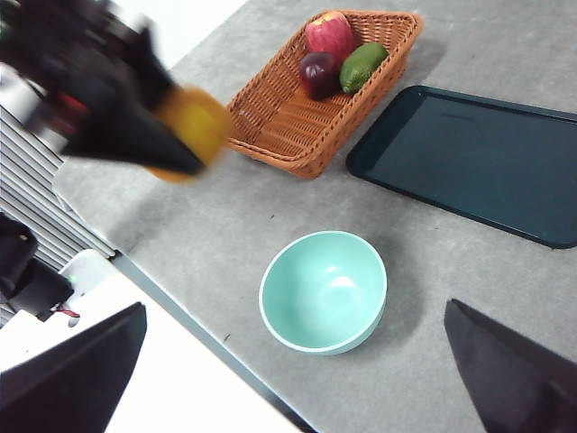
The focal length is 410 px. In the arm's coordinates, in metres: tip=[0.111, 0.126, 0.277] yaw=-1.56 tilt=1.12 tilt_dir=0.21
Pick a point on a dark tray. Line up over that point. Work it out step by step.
Dark tray: at (477, 158)
Going straight down, the gripper lands: below the picture
Offset right in the picture ≈ 0.115 m
Offset up in the picture ≈ 0.287 m
Picture right, in the arm's axes = (cos(yaw), sin(yaw)) = (cos(-1.56), sin(-1.56)) = (0.011, -1.000)
Picture up, in the arm's axes = (-sin(yaw), cos(yaw)) = (1.000, 0.011)
Move = offset right × picture right + offset up × picture up = 0.115 × (0.011, -1.000) + 0.287 × (1.000, 0.011) = (0.288, -0.112) m
Target = tip + move = (0.111, 0.126) + (0.288, -0.112) = (0.399, 0.014) m
Distance to move = √(0.288² + (-0.112)²) = 0.309 m
Lined up before moving (within 0.02 m)? 0.309 ≥ 0.02, so no
